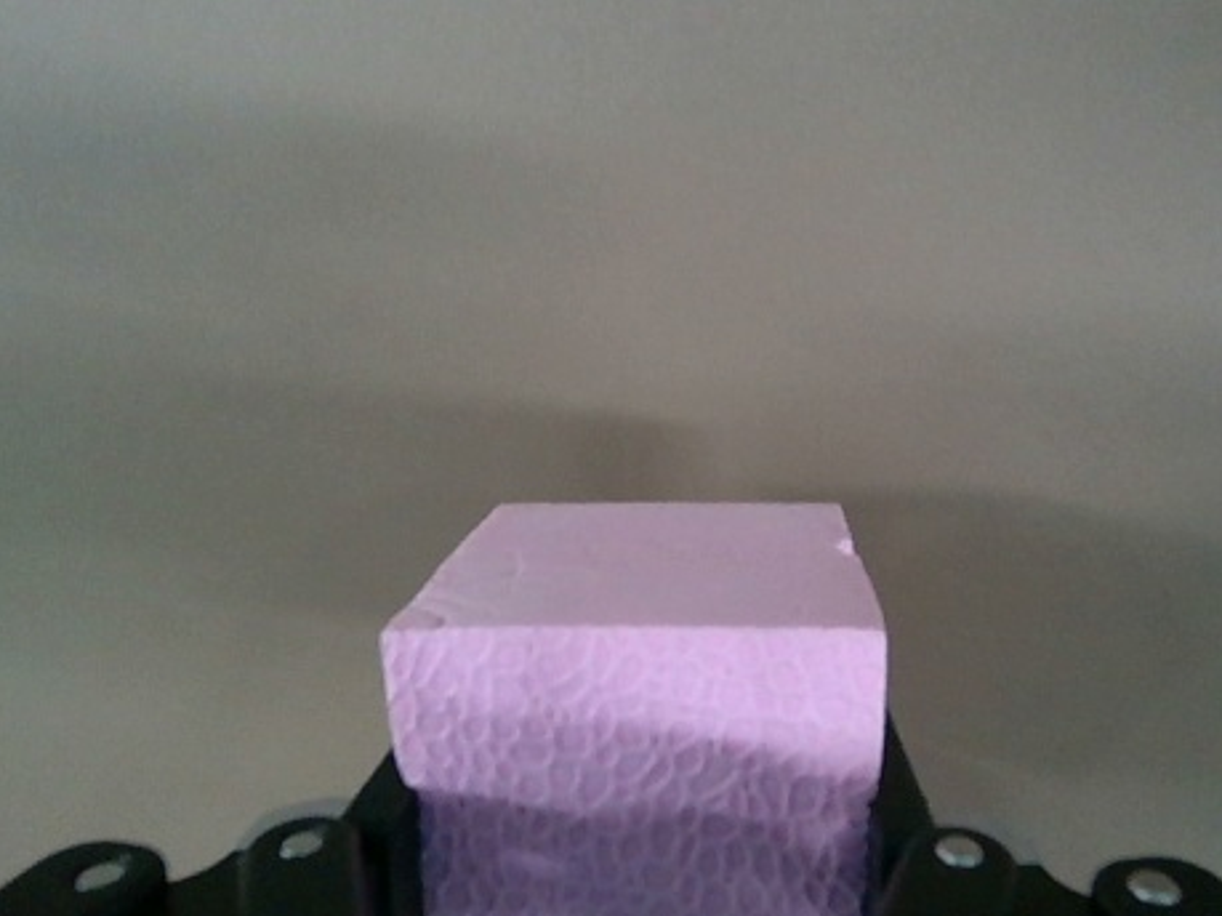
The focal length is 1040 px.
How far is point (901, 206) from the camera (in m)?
0.230
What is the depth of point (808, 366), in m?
0.244
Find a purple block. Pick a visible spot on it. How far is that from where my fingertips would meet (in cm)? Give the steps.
Where the fingertips would meet: at (657, 782), depth ≈ 16.4 cm
Purple block: at (640, 688), depth ≈ 12.0 cm
Ahead = object depth - fingertip depth = 12.0 - 16.4 = -4.4 cm
Right of the fingertips ≈ 0.1 cm
Down from the fingertips ≈ -2.8 cm
Total distance = sqrt(ahead^2 + right^2 + down^2) = sqrt((-4.4)^2 + 0.1^2 + (-2.8)^2) = 5.2 cm
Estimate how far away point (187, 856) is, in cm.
30.6
